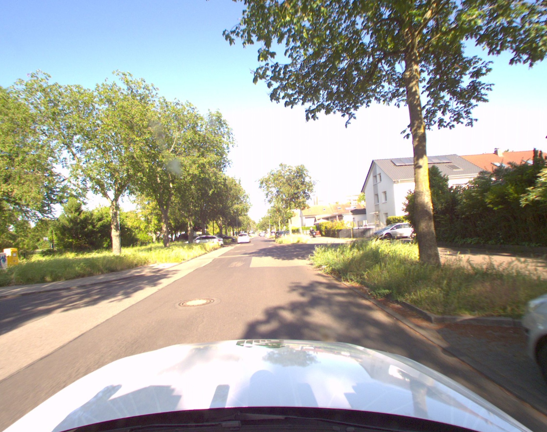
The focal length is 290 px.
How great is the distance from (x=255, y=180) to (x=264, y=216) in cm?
4018

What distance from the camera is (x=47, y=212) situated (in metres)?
37.9

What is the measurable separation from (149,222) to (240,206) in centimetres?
1710

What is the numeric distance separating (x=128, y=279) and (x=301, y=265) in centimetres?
710

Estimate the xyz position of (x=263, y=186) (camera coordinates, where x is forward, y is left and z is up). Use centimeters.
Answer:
(3539, 130, 347)

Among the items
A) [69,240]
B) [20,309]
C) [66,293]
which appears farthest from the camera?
[69,240]

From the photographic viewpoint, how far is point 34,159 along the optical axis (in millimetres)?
13432

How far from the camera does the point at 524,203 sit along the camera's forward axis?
1056cm

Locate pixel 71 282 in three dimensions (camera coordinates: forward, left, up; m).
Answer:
(10.62, 7.73, -2.52)

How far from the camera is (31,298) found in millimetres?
8050

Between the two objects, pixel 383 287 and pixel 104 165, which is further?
pixel 104 165

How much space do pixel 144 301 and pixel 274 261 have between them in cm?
825

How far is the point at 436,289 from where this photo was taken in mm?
5363

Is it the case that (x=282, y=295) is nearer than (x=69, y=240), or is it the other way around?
(x=282, y=295)

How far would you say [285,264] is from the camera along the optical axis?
13104mm

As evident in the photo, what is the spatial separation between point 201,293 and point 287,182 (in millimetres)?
30744

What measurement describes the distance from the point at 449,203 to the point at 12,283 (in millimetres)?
19049

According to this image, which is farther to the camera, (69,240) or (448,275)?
(69,240)

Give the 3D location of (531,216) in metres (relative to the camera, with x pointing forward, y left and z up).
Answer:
(10.57, -8.74, -0.03)

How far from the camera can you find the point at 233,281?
9103mm

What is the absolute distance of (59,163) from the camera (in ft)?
44.8

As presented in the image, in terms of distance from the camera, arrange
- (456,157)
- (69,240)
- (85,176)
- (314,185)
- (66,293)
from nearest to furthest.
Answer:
1. (66,293)
2. (85,176)
3. (69,240)
4. (314,185)
5. (456,157)

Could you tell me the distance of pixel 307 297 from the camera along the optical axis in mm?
6414
